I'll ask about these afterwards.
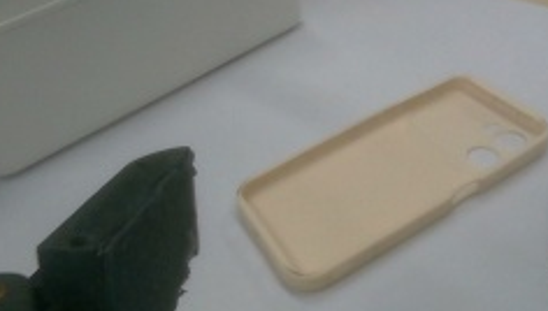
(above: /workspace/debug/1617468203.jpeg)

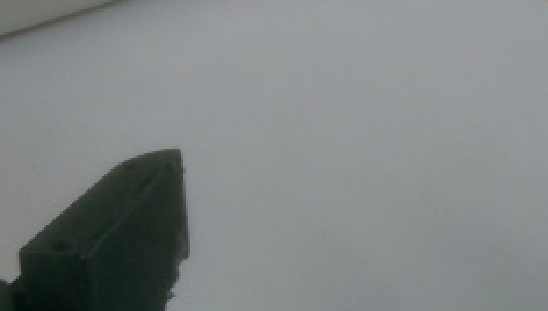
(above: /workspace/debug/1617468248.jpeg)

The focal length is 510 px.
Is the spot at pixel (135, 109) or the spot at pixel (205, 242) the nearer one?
The spot at pixel (205, 242).

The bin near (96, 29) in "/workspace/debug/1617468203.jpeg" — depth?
32.8 cm.

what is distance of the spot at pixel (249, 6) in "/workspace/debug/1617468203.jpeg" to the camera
38.3 cm.

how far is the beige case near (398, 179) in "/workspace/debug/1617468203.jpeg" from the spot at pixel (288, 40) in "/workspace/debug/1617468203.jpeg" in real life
18.8 cm.

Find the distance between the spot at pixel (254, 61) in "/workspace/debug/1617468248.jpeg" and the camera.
32.2 cm.

